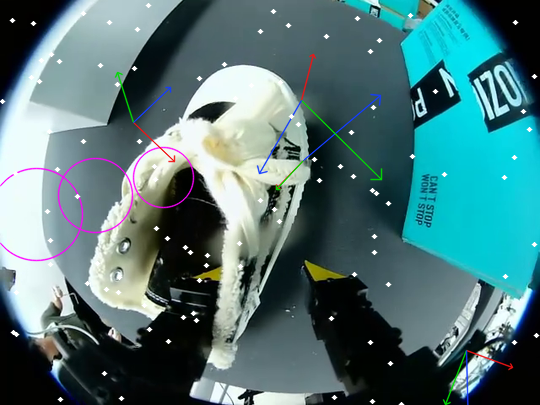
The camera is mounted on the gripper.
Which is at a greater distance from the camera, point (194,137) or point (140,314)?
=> Point (140,314)
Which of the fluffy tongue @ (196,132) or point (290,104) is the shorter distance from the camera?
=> The fluffy tongue @ (196,132)
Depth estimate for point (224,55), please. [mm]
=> 138 mm
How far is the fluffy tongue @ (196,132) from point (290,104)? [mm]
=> 55 mm
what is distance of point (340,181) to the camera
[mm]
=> 145 mm
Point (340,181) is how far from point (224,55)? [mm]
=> 177 mm
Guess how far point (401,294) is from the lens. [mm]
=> 153 mm
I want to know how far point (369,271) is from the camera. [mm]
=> 151 mm
